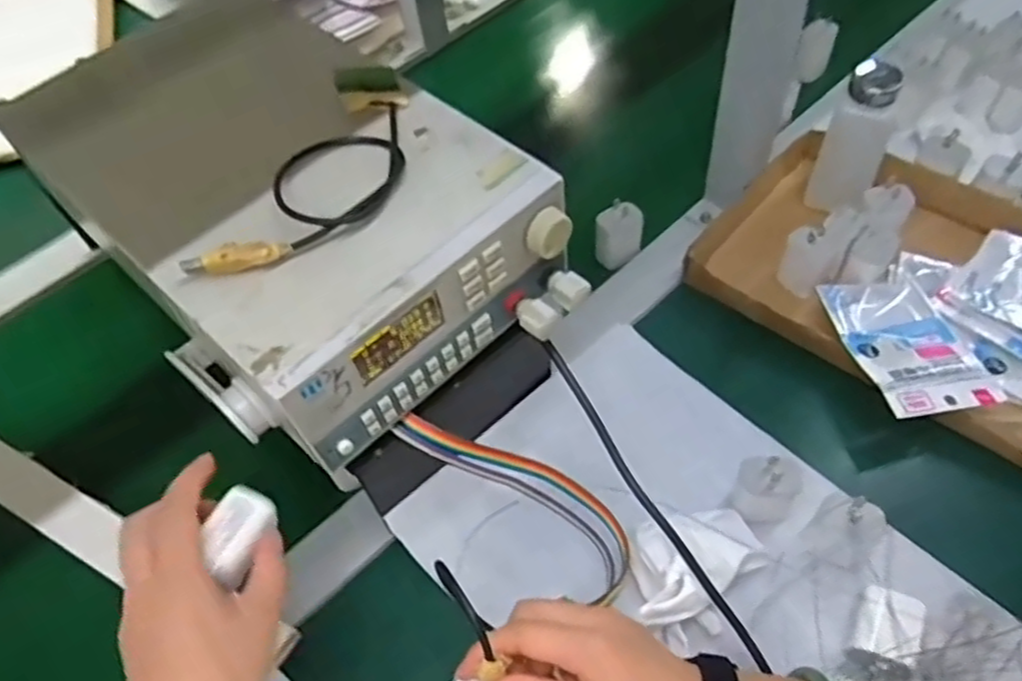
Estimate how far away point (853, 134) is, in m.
0.613
